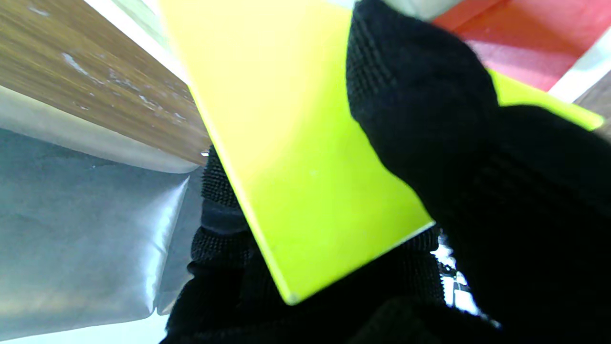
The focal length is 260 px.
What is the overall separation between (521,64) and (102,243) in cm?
41.0

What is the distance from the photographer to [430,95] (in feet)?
0.203

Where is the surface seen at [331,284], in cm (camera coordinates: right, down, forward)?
(0.6, 3.5, 7.9)

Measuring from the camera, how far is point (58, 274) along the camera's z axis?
0.896ft

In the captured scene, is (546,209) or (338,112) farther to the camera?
(338,112)

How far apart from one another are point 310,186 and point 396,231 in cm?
3.1

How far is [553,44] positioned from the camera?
6.5 cm

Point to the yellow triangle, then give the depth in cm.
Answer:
(295, 157), 8.1 cm

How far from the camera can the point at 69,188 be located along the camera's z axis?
0.933ft

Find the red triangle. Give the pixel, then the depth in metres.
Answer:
(520, 43), 0.067 metres

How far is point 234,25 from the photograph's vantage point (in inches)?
3.31

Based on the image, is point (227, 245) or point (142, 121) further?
point (142, 121)

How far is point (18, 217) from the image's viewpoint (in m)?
0.247

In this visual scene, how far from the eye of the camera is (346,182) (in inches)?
3.24

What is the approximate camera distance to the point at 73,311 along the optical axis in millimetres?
285

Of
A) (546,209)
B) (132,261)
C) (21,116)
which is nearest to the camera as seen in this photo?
(546,209)

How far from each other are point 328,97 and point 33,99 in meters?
0.304

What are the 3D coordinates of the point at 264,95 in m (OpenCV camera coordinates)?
(-0.015, -0.024, 0.083)

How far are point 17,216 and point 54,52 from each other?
0.205 m
